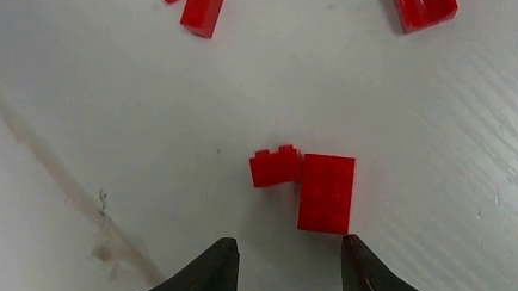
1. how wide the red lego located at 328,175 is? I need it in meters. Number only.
0.016
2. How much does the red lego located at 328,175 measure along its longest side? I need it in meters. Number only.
0.024
